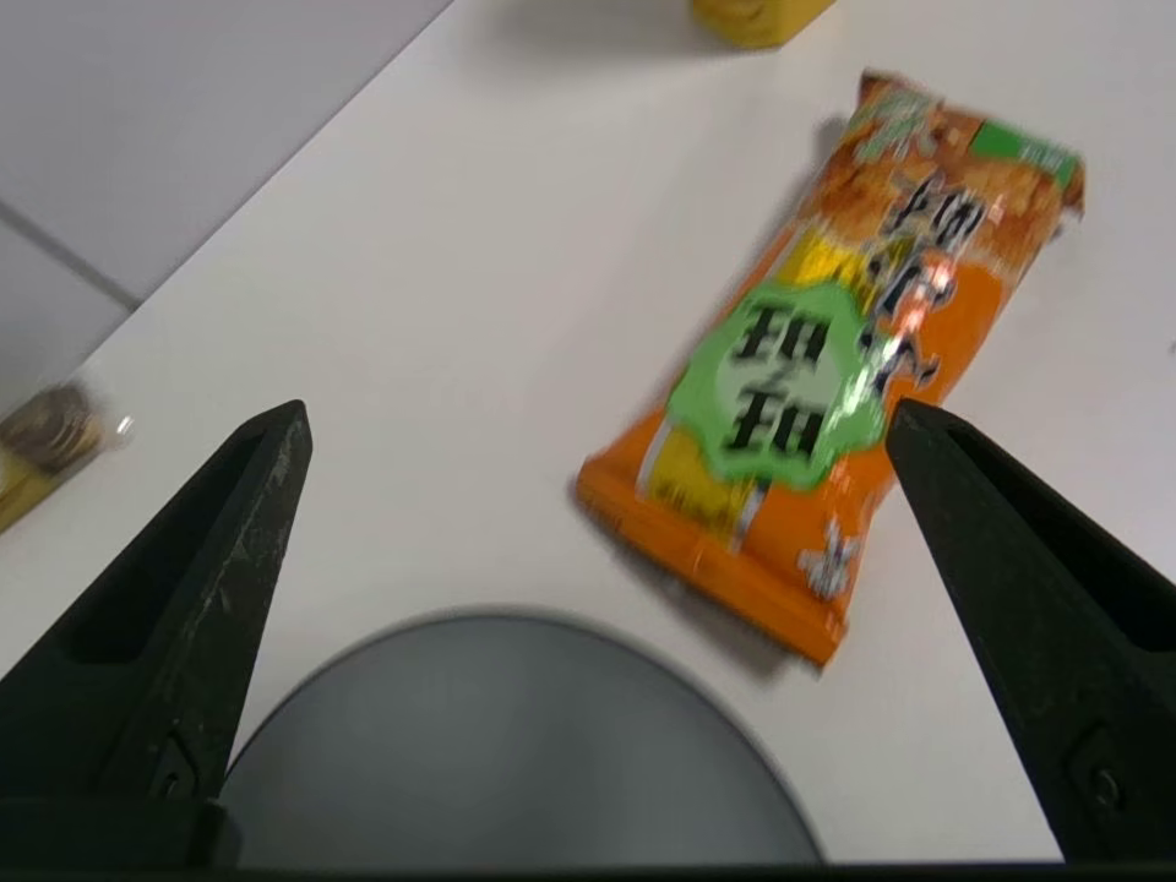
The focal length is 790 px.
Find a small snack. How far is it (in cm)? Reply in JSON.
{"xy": [740, 485], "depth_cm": 26.0}
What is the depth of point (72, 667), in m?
0.072
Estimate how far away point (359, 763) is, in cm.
29.1
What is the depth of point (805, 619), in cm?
25.4
